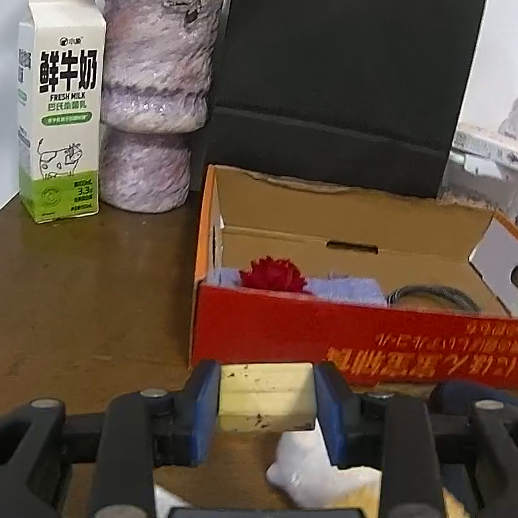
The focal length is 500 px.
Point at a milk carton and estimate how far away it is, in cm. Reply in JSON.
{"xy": [62, 103], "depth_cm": 43.1}
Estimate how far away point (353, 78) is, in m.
0.48
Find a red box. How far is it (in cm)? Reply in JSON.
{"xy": [339, 331], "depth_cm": 31.1}
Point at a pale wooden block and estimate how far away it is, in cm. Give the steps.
Pixel: (266, 396)
Edges: (265, 363), (266, 432)
Span in pixels = √((266 - 265)² + (432 - 363)²) = 69 px
Physical span ≈ 2.0 cm
Distance = focal length × physical span / span in pixels = 500 × 2.0 / 69 = 14.5 cm
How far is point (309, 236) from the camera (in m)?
0.53
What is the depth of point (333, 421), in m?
0.11
